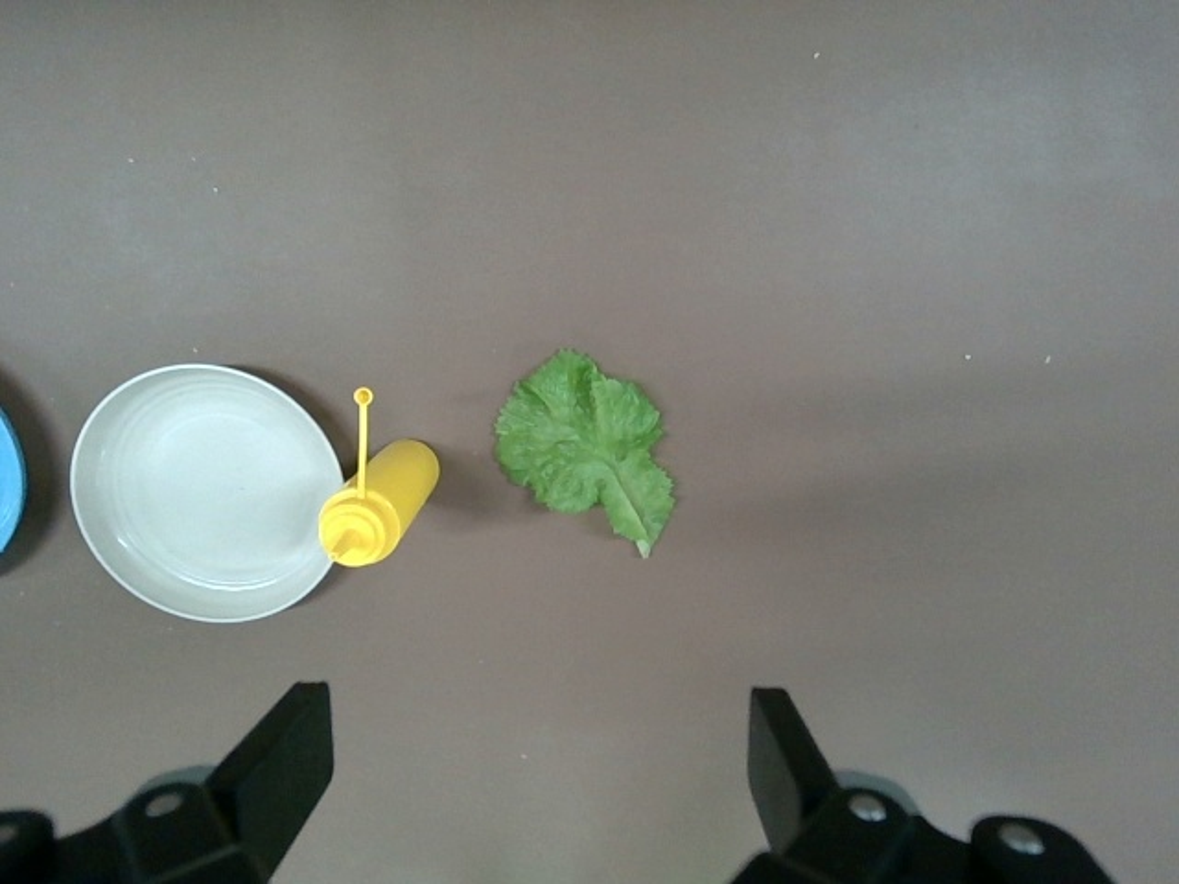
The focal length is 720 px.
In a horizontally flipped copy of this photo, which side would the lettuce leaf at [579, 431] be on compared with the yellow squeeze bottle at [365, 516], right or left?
left
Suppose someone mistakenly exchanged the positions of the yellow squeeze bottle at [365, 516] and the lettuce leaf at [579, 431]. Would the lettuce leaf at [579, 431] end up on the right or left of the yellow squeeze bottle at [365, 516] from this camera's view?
left
